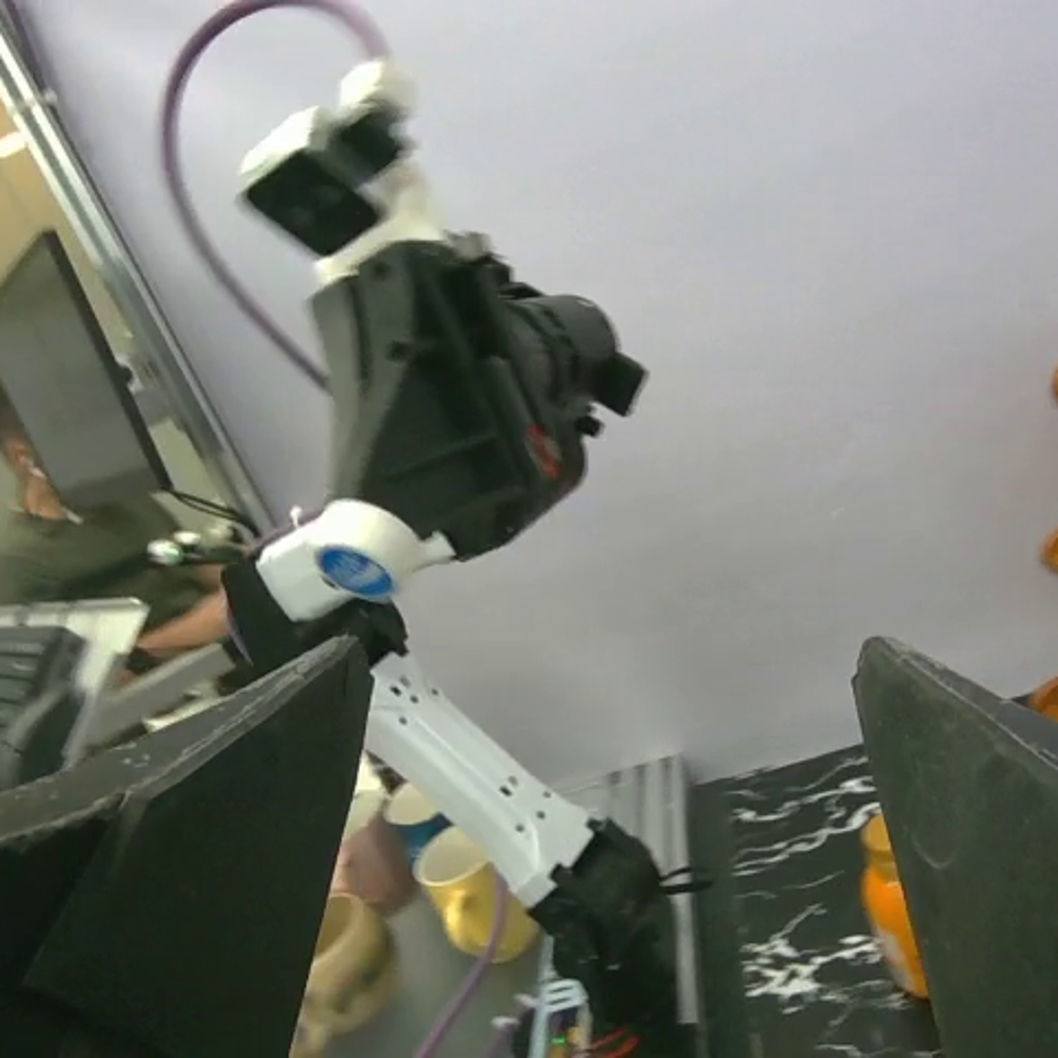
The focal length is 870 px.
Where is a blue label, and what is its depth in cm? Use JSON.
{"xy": [349, 571], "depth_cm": 25.3}
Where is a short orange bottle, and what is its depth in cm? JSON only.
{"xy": [882, 893], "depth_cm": 55.9}
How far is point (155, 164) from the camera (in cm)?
74.6
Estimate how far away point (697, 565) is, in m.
0.860
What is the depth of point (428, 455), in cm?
29.7
